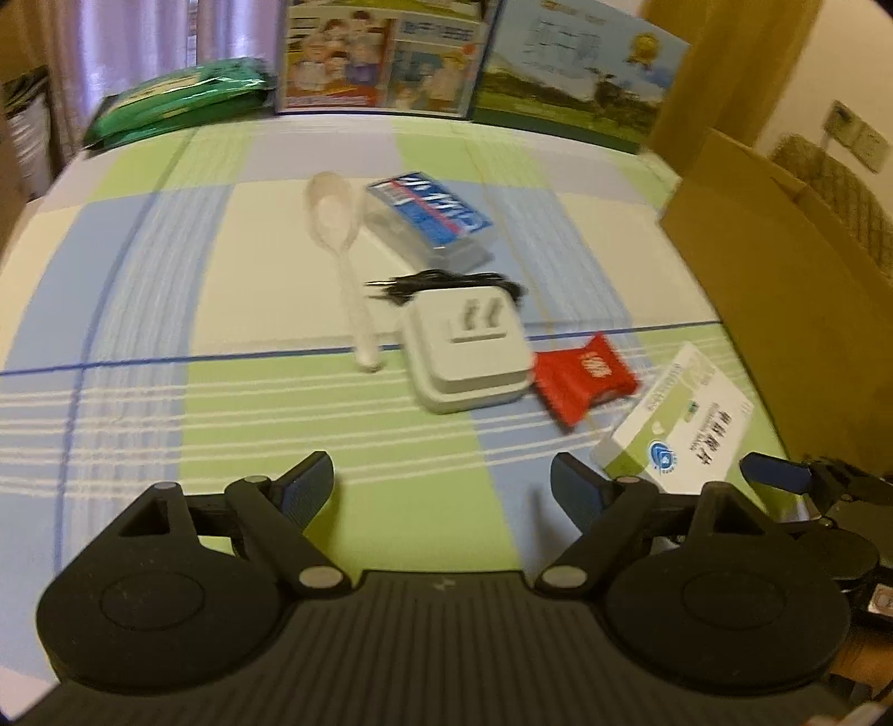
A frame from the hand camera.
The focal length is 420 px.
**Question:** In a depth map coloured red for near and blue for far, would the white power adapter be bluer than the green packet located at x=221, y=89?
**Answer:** No

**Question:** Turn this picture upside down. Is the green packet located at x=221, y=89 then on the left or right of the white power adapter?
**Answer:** Right

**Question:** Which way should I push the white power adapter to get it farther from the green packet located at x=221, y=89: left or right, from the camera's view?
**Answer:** Right

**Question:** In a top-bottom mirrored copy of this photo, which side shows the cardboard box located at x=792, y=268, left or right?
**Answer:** Right

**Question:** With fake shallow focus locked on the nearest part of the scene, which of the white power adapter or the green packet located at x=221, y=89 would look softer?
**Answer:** The green packet

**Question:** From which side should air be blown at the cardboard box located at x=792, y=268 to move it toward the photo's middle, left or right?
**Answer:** Right

